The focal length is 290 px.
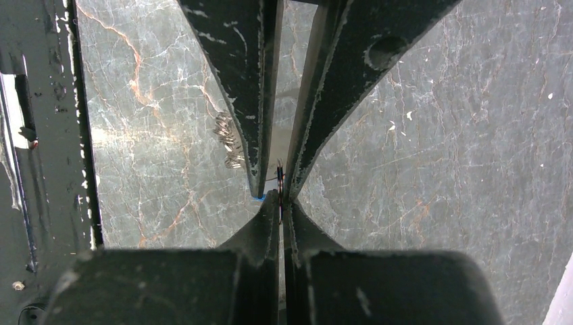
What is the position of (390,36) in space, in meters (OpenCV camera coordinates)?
(0.022, -0.026, 0.059)

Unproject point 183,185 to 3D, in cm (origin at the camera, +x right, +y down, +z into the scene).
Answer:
(-11.3, 2.4, 32.4)

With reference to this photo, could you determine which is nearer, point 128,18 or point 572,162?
point 128,18

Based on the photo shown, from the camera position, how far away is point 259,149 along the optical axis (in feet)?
0.320

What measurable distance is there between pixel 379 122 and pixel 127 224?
0.312 metres

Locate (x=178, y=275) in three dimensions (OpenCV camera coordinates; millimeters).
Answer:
(-12, 12, 32)

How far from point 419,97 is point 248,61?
1.078 ft

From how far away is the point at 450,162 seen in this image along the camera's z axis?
382 mm

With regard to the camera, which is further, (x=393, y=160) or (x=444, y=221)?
(x=444, y=221)

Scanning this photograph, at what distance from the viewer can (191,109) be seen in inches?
11.89

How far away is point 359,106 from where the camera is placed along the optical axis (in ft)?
1.101

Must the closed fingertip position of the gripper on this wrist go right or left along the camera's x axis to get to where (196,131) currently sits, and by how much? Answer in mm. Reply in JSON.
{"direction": "left", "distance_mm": 93}

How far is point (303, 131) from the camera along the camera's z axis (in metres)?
0.090

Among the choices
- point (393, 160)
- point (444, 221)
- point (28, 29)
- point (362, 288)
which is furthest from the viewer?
point (444, 221)

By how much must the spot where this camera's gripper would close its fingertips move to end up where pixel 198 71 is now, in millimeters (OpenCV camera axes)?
(-85, -109, 143)

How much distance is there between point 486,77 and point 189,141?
1.183 feet

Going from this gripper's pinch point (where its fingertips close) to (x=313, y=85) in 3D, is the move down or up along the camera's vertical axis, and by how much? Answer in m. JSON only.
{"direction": "up", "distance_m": 0.037}

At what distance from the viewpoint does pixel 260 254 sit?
0.074 metres

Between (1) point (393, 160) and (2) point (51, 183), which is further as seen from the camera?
(1) point (393, 160)

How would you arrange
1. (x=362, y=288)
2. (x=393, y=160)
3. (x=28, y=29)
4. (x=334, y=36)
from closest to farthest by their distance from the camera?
1. (x=362, y=288)
2. (x=334, y=36)
3. (x=28, y=29)
4. (x=393, y=160)

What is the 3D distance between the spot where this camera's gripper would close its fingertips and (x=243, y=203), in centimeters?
20.3

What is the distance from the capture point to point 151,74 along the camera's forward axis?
0.285 meters

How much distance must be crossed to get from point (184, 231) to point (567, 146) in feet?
1.744

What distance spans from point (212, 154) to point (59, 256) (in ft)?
0.670

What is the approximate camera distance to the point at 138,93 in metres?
0.288

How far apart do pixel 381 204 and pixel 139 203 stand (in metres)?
0.293

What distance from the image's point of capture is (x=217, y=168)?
0.326 metres
